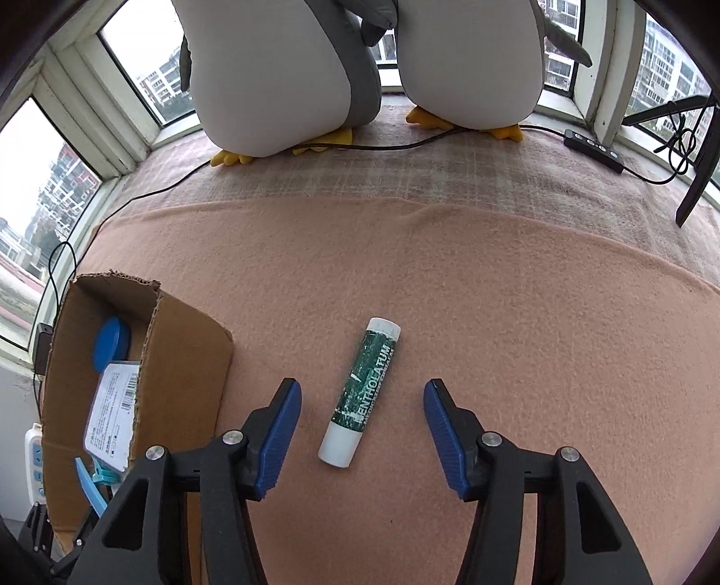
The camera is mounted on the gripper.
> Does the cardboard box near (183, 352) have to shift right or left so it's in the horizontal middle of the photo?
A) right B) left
A) right
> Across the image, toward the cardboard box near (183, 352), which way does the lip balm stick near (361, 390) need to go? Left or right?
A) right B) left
B) left
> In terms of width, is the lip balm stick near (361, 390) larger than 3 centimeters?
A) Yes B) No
B) No
